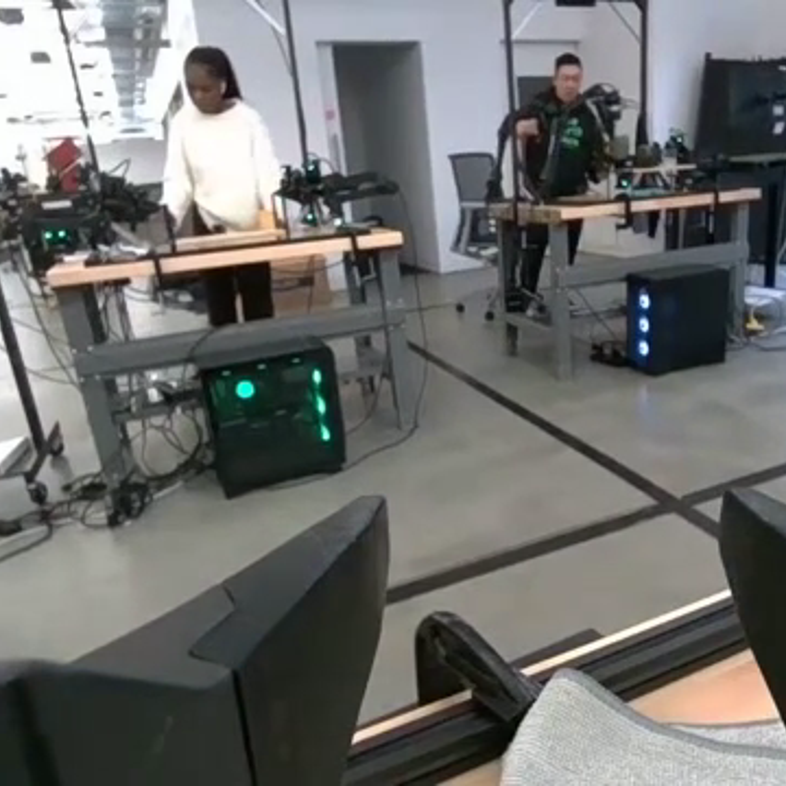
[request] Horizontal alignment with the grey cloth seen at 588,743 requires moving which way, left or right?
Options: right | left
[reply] right
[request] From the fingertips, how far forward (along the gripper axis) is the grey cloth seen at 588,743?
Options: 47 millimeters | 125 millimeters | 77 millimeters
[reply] 125 millimeters
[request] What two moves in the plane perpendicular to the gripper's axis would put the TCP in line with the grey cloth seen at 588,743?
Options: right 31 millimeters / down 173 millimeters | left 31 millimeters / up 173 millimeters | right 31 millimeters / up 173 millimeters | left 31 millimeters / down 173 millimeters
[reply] right 31 millimeters / down 173 millimeters
